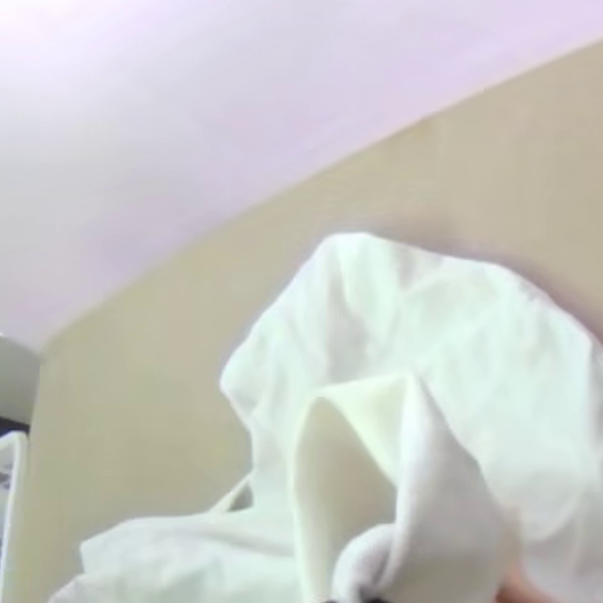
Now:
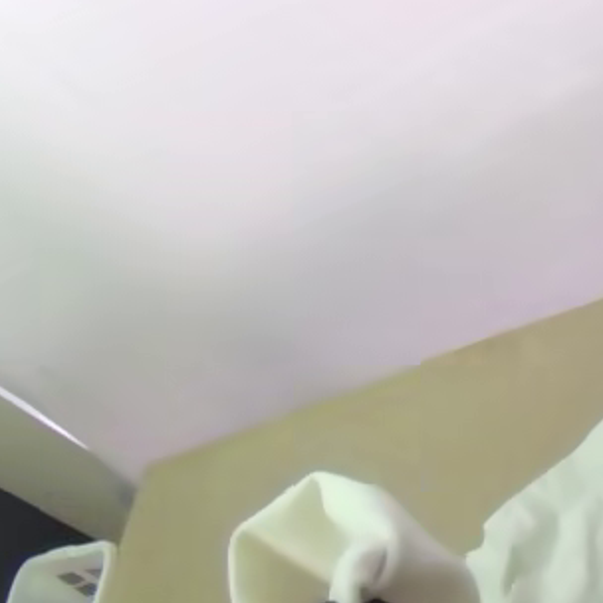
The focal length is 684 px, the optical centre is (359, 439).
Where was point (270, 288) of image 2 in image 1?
[146, 117]
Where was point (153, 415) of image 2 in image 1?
[53, 284]
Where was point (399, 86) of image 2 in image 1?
out of view
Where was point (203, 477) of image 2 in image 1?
[98, 341]
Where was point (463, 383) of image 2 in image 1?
[368, 187]
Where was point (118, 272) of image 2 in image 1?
out of view
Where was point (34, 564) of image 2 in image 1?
out of view
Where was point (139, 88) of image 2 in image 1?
out of view
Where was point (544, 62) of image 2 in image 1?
out of view
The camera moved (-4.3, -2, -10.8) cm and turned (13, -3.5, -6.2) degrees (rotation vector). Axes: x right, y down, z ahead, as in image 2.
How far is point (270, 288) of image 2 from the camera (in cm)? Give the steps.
Match in image 1: (146, 117)
Lens distortion: too large to triangulate
Depth by eye: about 80.6 cm
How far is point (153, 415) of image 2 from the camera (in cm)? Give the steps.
Match in image 1: (53, 284)
Lens distortion: too large to triangulate
Depth by eye: about 112.4 cm
